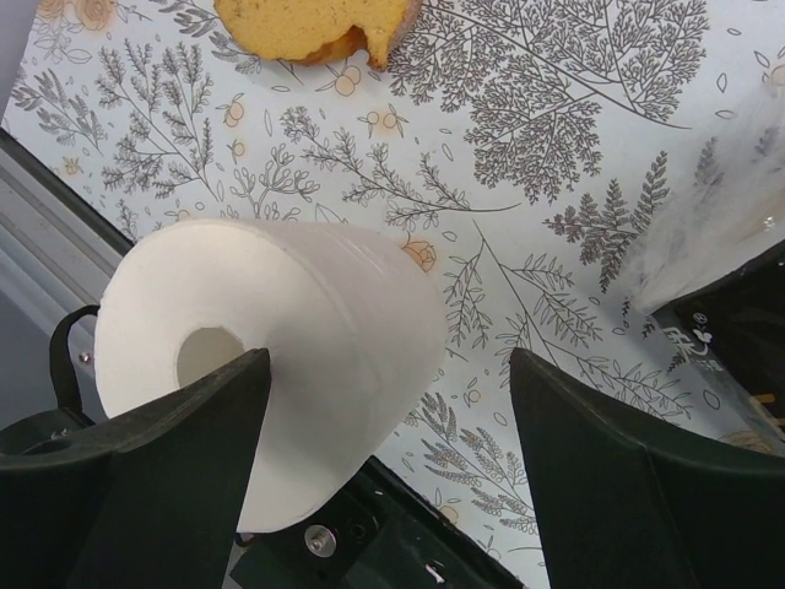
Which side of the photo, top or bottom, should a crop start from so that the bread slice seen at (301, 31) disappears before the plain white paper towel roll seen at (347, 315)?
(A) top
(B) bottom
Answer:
(A)
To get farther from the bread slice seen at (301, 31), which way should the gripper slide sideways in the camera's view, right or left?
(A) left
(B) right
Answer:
(B)
